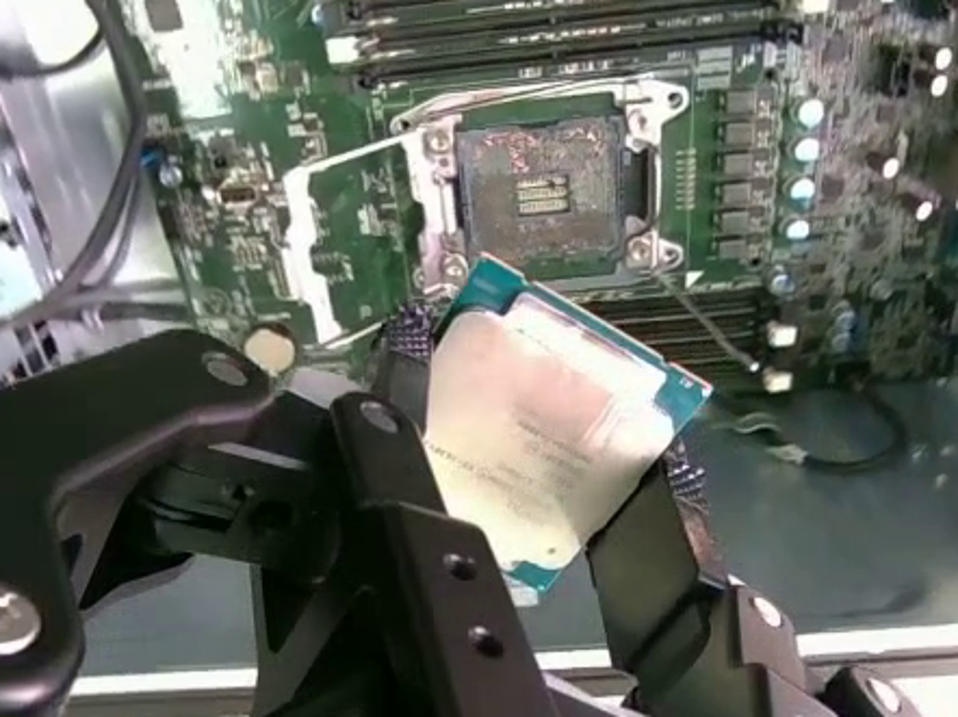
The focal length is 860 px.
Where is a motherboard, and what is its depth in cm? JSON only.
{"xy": [711, 148], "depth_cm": 30.2}
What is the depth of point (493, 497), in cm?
15.3
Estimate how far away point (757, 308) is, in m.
0.33
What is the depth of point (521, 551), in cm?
15.9
